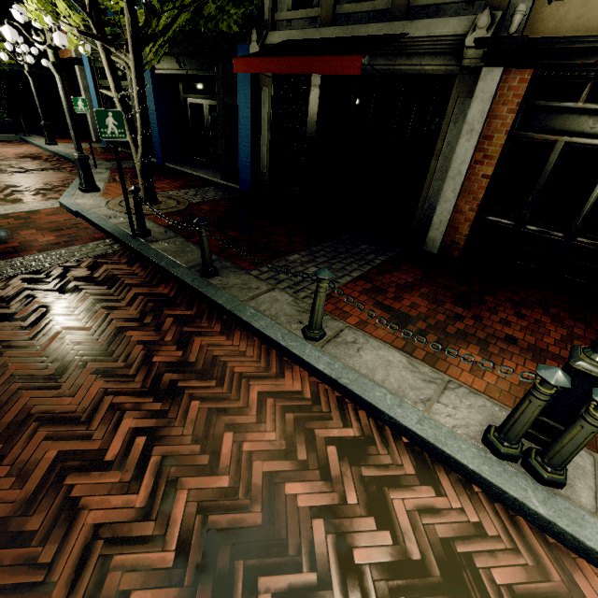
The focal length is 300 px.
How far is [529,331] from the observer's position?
4047 millimetres

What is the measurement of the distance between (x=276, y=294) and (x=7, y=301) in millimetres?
3373

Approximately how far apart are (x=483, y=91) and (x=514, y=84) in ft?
1.38

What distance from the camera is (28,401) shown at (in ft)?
8.54

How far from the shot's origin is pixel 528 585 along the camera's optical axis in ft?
6.06

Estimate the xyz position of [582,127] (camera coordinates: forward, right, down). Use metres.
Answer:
(4.53, 4.29, -2.60)

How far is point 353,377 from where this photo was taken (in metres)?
2.98

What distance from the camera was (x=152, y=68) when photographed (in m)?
10.1

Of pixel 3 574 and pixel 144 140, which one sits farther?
pixel 144 140

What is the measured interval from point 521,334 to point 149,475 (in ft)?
14.7

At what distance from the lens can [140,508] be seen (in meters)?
2.00

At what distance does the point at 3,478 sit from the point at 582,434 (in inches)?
157

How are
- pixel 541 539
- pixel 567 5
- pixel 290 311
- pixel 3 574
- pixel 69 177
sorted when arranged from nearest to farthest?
pixel 3 574
pixel 541 539
pixel 290 311
pixel 567 5
pixel 69 177

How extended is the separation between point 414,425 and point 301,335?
1481mm

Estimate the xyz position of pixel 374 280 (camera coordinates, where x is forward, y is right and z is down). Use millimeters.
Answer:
(4895, 1231, -298)

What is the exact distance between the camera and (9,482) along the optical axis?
2.06 m

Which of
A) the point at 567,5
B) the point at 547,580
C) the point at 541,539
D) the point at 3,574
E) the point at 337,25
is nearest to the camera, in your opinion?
the point at 3,574

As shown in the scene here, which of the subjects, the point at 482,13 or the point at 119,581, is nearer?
the point at 119,581

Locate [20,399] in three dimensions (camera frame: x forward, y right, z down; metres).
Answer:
(2.61, -2.44, 0.88)

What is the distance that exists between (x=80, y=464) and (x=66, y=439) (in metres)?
0.29

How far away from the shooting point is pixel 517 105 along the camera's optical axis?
15.6 feet

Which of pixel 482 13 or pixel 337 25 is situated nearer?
pixel 482 13

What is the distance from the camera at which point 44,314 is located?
361 centimetres
